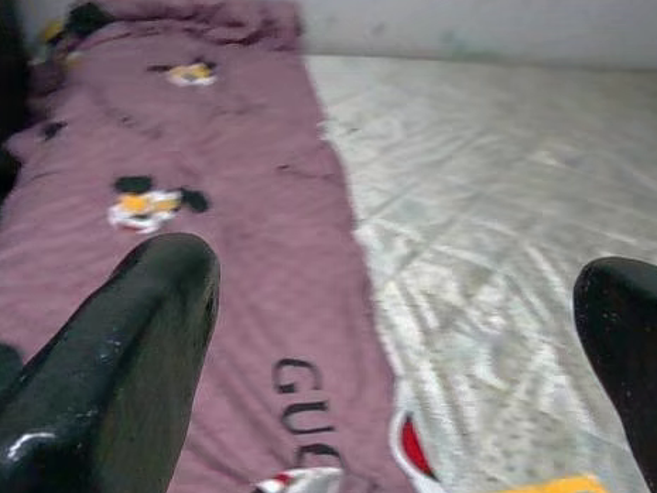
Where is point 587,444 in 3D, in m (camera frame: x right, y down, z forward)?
(0.244, 0.187, 0.529)

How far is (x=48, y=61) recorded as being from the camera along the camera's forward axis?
4.075ft

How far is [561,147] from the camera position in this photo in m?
1.10

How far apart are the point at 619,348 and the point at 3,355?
1.877 ft

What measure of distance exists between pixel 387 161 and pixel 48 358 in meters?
0.93

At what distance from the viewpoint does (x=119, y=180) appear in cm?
80.7

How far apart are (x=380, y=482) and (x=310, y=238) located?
0.34 meters

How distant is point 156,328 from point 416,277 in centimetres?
65.7

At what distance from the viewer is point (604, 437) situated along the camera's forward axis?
1.760ft

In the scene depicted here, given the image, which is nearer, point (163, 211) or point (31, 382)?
point (31, 382)

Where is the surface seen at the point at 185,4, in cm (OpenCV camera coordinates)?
(-30.3, -51.4, 123.8)

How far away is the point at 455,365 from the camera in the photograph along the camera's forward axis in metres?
0.60

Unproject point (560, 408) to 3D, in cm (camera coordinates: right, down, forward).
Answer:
(23.1, 16.3, 56.2)

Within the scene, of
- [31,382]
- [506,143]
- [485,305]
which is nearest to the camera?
[31,382]

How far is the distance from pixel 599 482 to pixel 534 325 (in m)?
0.20

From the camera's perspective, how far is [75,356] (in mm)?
65

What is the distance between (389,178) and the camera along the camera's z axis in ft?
3.03

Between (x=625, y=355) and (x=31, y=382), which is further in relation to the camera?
(x=625, y=355)

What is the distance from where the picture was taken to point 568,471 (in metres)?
0.50

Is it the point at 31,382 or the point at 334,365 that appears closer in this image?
the point at 31,382

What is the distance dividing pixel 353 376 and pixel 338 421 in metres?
0.05

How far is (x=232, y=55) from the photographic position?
1.22 meters

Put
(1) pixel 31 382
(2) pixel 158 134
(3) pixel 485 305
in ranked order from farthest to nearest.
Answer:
(2) pixel 158 134 > (3) pixel 485 305 > (1) pixel 31 382
